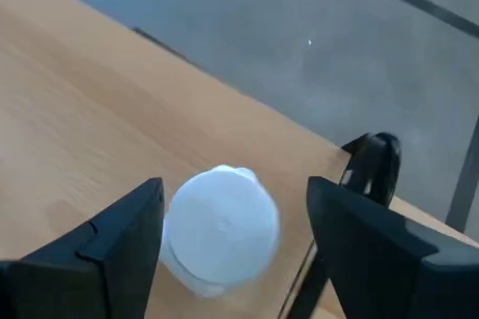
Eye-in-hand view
For the jaws to reach the round white cap, they need to travel 0.007 m left, 0.016 m down and 0.002 m forward.
